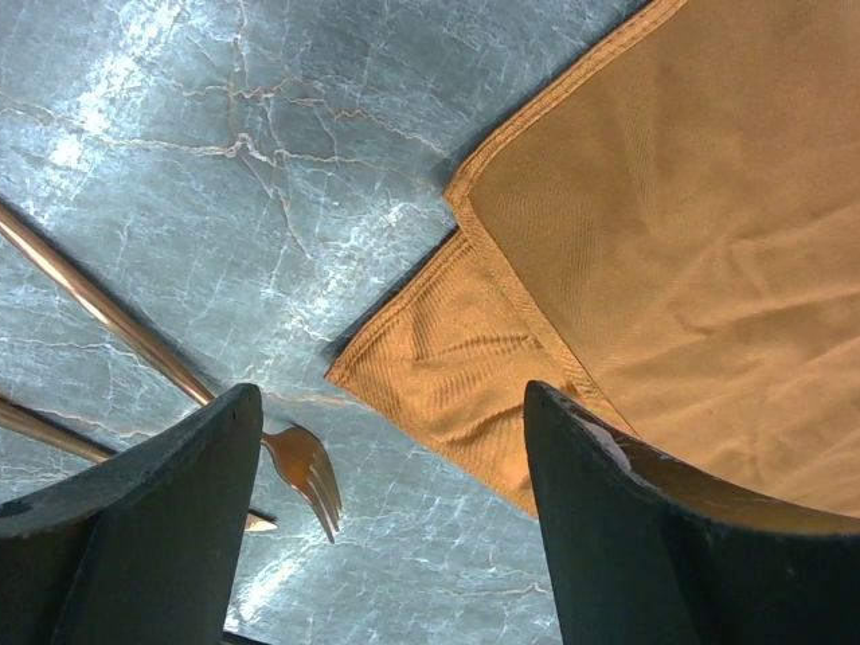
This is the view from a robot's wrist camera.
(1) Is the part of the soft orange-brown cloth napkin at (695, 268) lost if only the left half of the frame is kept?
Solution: yes
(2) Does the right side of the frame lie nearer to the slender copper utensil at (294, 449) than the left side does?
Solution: no
